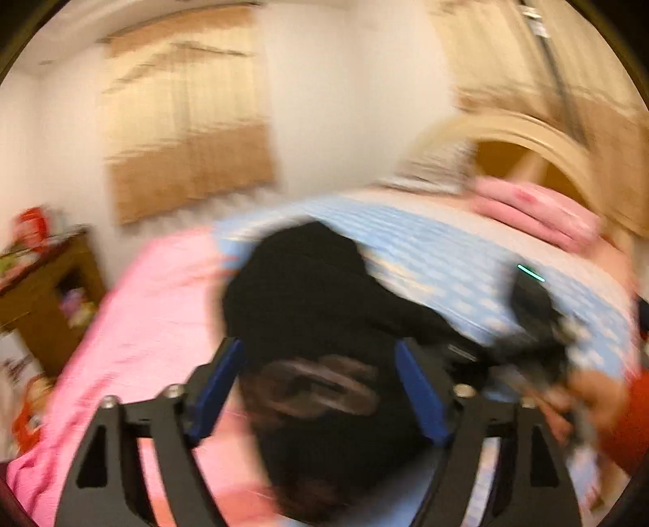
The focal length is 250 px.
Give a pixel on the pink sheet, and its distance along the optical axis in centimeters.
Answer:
(142, 324), 45.8 centimeters

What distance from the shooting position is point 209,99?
1.481 metres

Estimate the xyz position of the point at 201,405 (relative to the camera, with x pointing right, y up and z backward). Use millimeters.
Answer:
(-39, -44, -70)

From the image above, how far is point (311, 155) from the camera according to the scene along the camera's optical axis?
2049mm

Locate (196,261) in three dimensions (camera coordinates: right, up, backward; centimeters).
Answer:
(-40.1, 5.0, -77.1)

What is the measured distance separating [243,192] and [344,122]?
45.31 inches

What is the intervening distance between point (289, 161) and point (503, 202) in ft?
5.721

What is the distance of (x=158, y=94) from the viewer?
128.3 cm

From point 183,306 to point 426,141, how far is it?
1775 mm

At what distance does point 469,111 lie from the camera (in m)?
1.070

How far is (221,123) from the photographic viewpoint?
161.2 cm

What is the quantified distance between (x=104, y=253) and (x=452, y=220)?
2513 millimetres

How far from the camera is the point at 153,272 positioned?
2.418 ft

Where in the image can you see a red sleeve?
(625, 430)

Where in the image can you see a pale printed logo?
(316, 389)

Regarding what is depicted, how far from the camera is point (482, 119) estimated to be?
1.005m

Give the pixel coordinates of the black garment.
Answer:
(308, 308)

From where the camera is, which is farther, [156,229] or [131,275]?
[156,229]

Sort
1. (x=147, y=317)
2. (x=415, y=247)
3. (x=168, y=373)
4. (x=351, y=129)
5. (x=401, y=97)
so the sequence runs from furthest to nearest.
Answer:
(x=351, y=129), (x=401, y=97), (x=415, y=247), (x=147, y=317), (x=168, y=373)

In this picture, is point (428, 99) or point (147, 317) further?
point (428, 99)

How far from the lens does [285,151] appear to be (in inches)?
77.03
